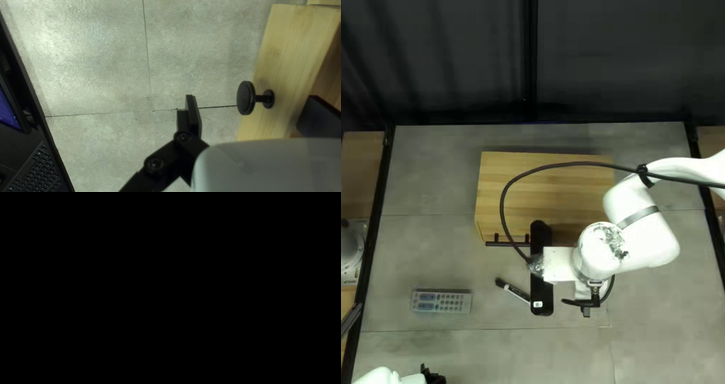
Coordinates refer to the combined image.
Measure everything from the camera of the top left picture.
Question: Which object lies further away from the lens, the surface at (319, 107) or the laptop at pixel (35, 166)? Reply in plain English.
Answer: When the surface at (319, 107) and the laptop at pixel (35, 166) are compared by camera distance, the farther is the laptop at pixel (35, 166).

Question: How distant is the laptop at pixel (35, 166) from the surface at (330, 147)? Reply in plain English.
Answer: The straight-line distance between the surface at (330, 147) and the laptop at pixel (35, 166) is 699 millimetres.

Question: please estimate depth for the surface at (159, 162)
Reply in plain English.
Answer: The estimated depth of the surface at (159, 162) from the camera is 95 millimetres.

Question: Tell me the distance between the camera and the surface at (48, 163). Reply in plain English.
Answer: The surface at (48, 163) has a depth from the camera of 560 millimetres.

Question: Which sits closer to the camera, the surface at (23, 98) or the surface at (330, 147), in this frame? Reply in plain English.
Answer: Comparing how far the surface at (23, 98) and the surface at (330, 147) are from the camera, the nearer is the surface at (330, 147).

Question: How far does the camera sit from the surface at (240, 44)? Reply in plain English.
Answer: The camera is separated from the surface at (240, 44) by 269 millimetres.

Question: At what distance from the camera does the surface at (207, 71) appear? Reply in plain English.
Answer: Seen from the camera, the surface at (207, 71) lies at a depth of 285 millimetres.

